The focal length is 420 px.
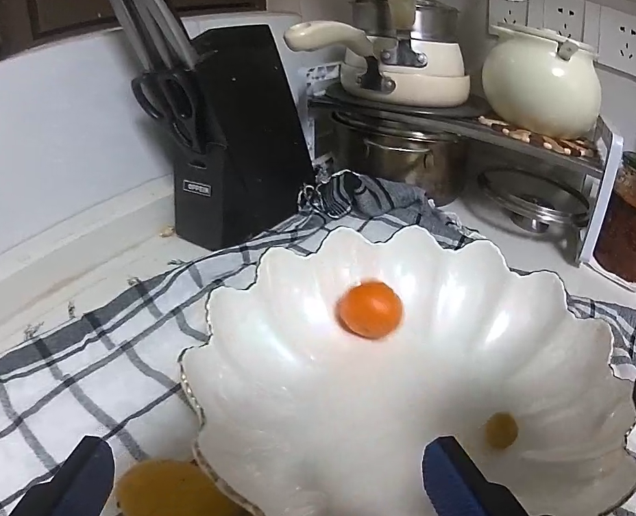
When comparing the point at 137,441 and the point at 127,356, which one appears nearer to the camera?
the point at 137,441

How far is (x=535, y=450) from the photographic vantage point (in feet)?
0.760

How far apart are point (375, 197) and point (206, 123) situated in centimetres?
22.3

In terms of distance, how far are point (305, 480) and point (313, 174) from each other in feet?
1.238

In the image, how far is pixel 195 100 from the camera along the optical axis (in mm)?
348

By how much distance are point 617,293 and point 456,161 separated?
26.6 centimetres

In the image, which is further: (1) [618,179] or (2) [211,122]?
(1) [618,179]

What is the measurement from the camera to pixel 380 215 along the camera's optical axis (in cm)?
50.3

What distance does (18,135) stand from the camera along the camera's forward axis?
0.319 m

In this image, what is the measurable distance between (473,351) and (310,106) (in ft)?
1.246

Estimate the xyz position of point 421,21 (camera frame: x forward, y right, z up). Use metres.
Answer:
(0.449, 0.132, 0.292)

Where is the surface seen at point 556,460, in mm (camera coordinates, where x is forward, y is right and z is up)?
(218, 159, -121)

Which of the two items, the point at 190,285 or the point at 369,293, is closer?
the point at 369,293

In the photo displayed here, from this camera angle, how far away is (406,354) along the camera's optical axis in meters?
0.312

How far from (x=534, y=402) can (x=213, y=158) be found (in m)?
0.353

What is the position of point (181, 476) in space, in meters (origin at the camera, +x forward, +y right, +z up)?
(0.193, -0.071, -0.115)

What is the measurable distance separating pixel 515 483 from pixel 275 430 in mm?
158

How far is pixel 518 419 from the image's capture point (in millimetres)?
256

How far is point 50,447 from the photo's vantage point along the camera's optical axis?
0.229 meters

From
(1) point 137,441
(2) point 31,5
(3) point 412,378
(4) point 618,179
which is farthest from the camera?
(4) point 618,179

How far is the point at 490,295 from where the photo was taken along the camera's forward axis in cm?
32.7

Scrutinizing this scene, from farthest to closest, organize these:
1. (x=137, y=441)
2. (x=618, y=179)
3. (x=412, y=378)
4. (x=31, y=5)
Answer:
(x=618, y=179) > (x=31, y=5) > (x=412, y=378) > (x=137, y=441)

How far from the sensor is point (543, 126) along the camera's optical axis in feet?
1.435
